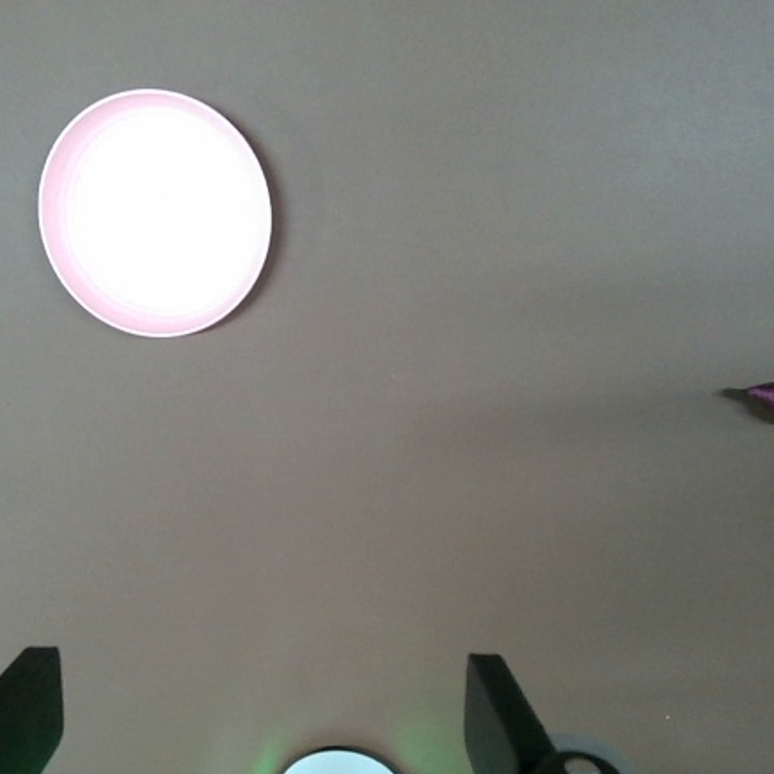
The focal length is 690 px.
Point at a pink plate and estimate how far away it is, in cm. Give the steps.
Position in the image: (153, 199)
Opposite edges: (155, 91), (155, 336)
Size in the image = 336 − 91 = 245 px
Actual size ≈ 19.6 cm
Depth = focal length × actual size / size in the image = 690 × 19.6 / 245 = 55.2 cm
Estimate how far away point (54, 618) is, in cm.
71.9
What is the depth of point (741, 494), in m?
0.626
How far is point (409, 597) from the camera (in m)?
0.682
